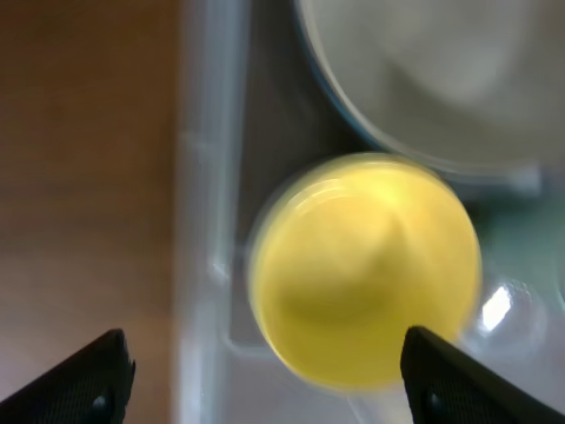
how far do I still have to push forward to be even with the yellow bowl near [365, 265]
13.8 cm ahead.
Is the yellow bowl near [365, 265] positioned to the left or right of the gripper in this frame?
Should be right.
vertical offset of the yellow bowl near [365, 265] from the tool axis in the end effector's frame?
Move 6.8 cm down.
